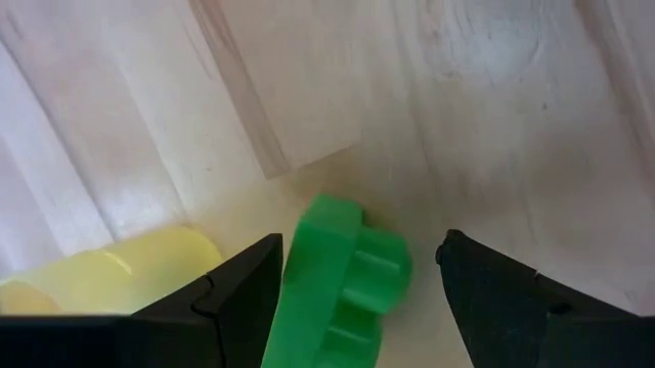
The camera sees the green block at pixel [346, 276] at a depth of 10.0 cm.
Relative to where the gripper currently aims, the green block at pixel [346, 276] lies 0.5 cm left and 0.4 cm down.
